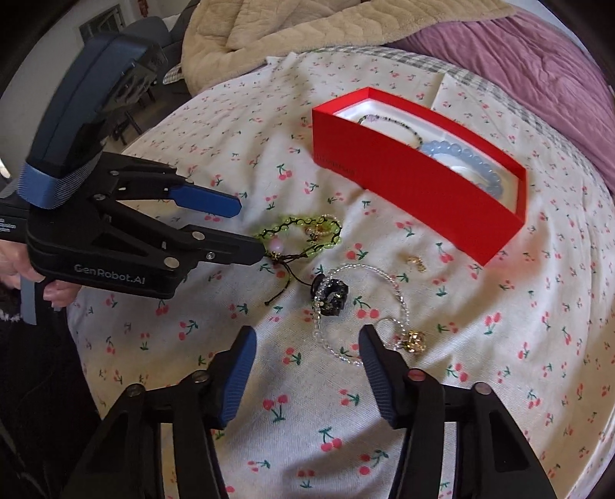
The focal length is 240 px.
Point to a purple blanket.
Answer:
[518,65]

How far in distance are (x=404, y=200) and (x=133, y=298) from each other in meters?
0.231

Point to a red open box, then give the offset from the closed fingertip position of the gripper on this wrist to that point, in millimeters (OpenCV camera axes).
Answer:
(404, 180), offset (68, -101, 23)

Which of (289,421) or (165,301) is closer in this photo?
(289,421)

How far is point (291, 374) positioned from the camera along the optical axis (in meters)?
0.124

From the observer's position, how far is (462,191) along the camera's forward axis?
4.81 inches

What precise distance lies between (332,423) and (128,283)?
12.1 cm

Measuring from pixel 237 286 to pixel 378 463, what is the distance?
0.142 meters

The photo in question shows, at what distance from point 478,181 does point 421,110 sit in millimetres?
90

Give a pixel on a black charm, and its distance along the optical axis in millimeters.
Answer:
(334,298), 136 millimeters

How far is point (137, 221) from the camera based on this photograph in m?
0.088

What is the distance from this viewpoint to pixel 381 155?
5.89 inches

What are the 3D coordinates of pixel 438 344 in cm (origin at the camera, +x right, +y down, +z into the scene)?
(7.9, 4.6, 12.4)

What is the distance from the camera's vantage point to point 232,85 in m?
0.366

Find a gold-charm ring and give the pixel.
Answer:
[413, 339]

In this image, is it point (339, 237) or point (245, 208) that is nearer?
point (339, 237)

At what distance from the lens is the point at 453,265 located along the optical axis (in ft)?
0.485

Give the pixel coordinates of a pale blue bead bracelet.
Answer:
[468,161]

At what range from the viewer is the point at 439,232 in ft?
0.523

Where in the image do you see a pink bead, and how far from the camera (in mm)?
(276, 244), 169 mm

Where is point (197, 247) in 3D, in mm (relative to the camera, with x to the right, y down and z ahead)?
(-54, -11, 107)

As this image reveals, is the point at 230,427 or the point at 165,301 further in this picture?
the point at 165,301

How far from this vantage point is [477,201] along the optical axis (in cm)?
11.8
